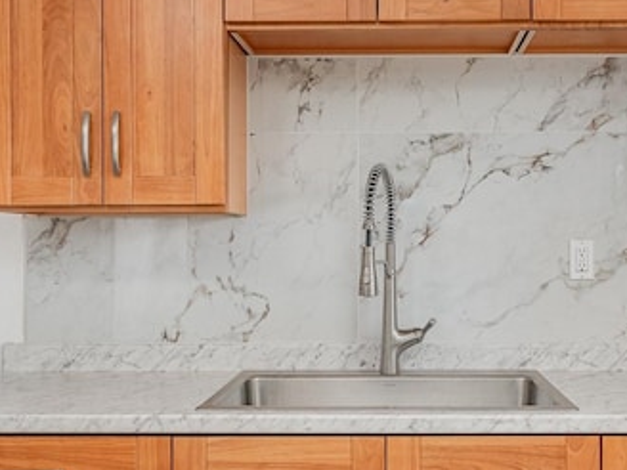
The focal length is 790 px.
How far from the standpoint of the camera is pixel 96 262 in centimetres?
230

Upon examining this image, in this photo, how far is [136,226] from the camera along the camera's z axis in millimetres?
2288

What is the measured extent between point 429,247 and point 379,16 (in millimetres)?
662

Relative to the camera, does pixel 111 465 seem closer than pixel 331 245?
Yes

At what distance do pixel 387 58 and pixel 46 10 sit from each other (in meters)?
0.88

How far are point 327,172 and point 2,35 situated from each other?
2.86ft

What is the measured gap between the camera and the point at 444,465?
5.16ft

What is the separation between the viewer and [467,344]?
85.5 inches

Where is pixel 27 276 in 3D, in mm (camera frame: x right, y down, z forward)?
(-801, 118, 2323)

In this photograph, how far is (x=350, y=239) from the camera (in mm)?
2218

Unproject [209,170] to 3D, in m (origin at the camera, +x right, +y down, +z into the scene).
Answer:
(-0.24, -0.15, 1.92)

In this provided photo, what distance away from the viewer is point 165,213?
2.08 metres

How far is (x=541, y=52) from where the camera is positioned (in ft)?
7.00

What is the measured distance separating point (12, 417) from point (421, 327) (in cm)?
104

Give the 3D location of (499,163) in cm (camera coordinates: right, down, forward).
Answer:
(52, -20, 218)

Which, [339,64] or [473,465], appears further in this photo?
[339,64]

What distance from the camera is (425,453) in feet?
5.17

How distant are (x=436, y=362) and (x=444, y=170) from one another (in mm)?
537

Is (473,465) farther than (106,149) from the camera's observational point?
No

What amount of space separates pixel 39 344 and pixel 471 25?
1470 millimetres

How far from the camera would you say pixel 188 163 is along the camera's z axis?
1931mm
